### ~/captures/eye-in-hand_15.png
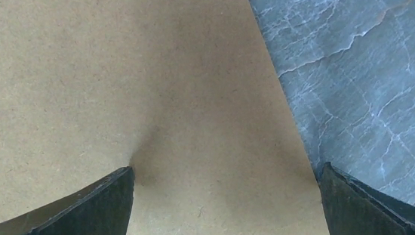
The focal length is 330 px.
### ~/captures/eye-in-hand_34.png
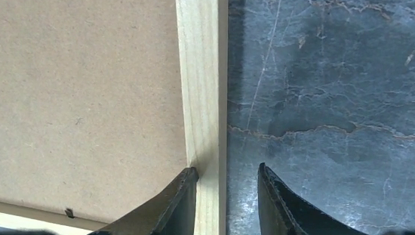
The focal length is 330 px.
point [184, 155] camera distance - 159 mm
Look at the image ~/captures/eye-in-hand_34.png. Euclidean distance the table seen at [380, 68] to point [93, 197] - 164 mm
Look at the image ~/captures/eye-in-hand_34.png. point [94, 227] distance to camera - 202 mm
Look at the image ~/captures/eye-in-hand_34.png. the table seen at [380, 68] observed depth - 120 mm
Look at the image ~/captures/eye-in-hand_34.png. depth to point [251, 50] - 131 mm
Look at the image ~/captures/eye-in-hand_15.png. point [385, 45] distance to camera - 136 mm
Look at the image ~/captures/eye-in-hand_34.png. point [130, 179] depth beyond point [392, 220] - 26 mm
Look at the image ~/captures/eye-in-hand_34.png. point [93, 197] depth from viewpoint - 193 mm
